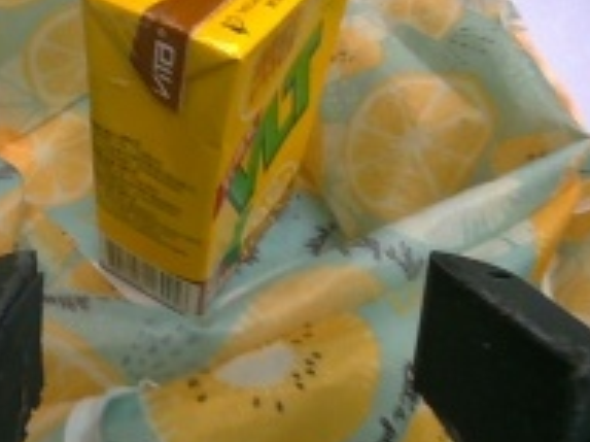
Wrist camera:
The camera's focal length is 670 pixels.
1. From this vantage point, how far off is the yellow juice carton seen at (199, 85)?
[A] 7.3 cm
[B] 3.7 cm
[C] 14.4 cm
C
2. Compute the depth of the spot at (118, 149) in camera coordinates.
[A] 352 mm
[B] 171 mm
B
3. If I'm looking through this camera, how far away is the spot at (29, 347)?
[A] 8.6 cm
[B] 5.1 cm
A
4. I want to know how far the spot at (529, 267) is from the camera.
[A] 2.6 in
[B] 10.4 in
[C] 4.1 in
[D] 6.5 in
D
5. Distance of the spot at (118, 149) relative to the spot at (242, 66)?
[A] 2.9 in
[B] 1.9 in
B
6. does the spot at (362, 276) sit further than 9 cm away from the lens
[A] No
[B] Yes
B
